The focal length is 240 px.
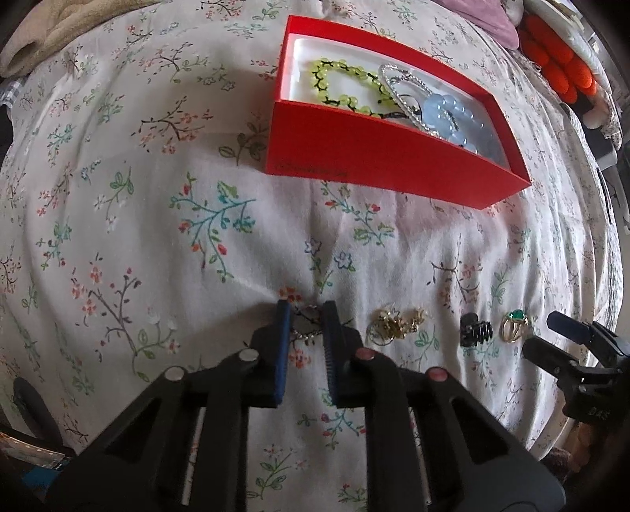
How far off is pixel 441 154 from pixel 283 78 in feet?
0.277

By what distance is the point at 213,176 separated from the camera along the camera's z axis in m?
0.118

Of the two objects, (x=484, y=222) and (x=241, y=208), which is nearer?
(x=241, y=208)

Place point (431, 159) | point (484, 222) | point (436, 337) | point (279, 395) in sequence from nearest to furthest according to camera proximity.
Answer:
point (279, 395) → point (431, 159) → point (436, 337) → point (484, 222)

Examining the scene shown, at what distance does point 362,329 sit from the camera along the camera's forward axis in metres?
0.123

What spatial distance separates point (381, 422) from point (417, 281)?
102 mm

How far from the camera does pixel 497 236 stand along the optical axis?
157mm

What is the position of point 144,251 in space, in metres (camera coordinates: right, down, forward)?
(-0.086, 0.002, 0.109)

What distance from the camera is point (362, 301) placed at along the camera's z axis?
125 mm

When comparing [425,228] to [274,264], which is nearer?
[274,264]

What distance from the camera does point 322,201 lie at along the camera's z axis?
132 millimetres

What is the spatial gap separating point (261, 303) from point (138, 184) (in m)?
0.100

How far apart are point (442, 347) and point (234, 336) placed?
0.422 feet

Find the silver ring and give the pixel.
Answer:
(305,336)

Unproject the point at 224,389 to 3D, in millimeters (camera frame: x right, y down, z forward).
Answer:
(-24, 42, 60)

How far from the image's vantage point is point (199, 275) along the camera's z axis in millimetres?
110

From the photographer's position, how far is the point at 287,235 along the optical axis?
12.3 cm

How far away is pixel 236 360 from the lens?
75mm
